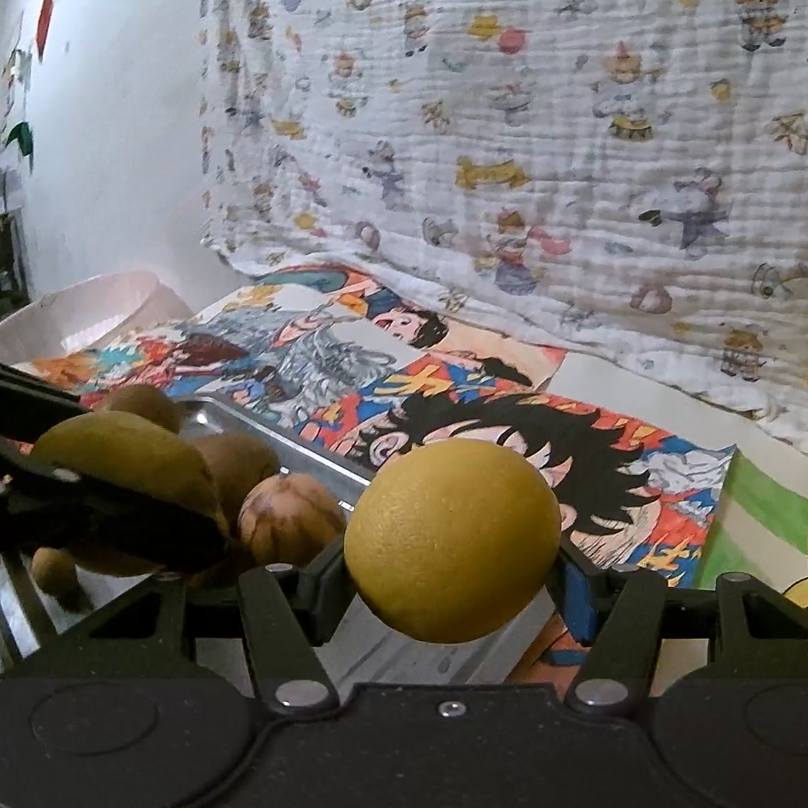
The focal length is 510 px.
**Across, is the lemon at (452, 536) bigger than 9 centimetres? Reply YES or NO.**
NO.

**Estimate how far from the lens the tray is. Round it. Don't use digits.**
Nineteen centimetres.

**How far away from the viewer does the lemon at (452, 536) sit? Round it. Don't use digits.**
Eleven centimetres.

